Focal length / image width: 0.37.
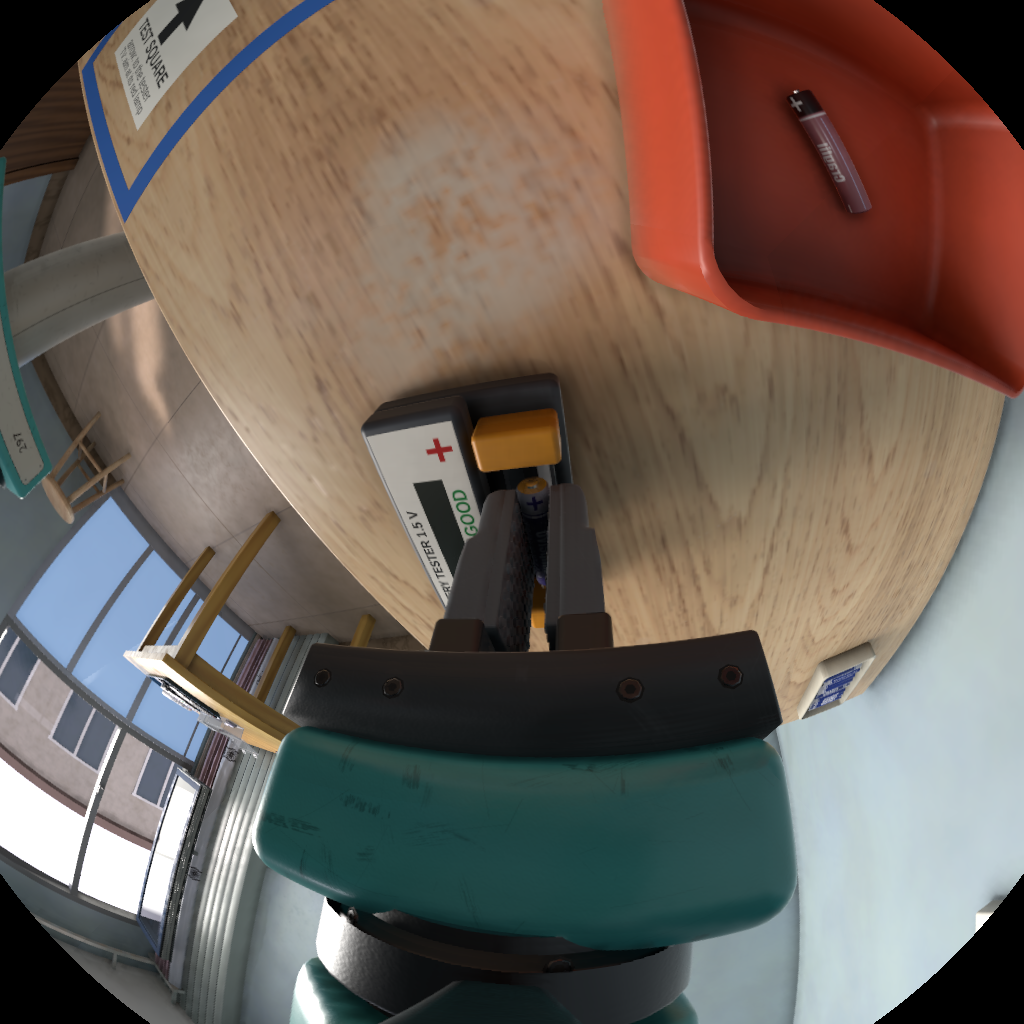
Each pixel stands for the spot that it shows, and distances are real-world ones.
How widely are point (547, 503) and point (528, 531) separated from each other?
0.043ft

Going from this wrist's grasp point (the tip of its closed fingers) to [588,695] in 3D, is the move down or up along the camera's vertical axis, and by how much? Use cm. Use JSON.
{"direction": "down", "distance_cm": 2.4}

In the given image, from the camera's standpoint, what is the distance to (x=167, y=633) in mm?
1454

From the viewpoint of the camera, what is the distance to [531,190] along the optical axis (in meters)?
0.082

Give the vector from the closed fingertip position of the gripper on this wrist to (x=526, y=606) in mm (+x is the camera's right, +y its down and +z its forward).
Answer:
(-6, 23, -17)

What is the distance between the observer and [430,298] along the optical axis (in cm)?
10.6

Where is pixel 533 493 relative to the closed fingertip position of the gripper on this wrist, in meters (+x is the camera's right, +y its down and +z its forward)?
(-0.004, -0.012, -0.017)

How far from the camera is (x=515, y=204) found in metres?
0.085

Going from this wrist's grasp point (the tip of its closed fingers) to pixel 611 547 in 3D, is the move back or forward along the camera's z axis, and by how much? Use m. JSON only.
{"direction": "forward", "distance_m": 0.037}

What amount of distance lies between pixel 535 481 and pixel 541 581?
42 millimetres

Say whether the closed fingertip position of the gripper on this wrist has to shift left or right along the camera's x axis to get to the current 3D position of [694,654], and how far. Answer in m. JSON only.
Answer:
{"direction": "right", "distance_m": 0.021}

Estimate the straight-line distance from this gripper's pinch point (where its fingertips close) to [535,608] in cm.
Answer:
3.9

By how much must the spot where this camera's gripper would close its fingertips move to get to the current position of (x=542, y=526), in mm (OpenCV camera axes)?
(-1, -2, -9)

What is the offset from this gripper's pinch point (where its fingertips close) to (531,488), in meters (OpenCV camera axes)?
(-0.004, -0.014, -0.015)

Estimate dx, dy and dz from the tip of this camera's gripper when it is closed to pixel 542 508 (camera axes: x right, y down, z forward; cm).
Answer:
(-0.1, -0.7, -1.4)

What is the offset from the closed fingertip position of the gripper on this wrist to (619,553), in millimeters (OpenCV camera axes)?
(39, 13, 38)

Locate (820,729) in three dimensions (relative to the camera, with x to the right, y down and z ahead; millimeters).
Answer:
(585, 413, 461)

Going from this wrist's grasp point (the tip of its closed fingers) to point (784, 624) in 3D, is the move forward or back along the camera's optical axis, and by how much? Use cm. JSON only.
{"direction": "forward", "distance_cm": 6.9}

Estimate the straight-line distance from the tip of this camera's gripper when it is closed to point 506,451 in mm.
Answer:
33
